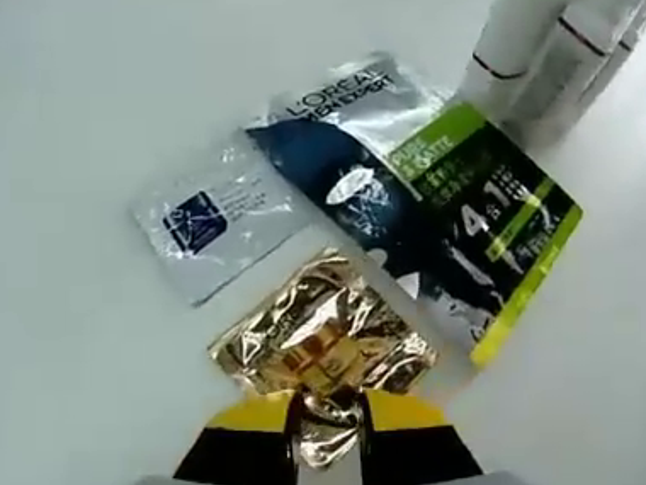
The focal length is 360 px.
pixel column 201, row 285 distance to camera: 5.5 in
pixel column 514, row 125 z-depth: 6.7 in
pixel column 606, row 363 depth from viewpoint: 5.4 in
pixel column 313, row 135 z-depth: 6.5 in
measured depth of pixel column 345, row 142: 6.5 in
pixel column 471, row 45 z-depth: 8.9 in
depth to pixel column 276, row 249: 5.9 in
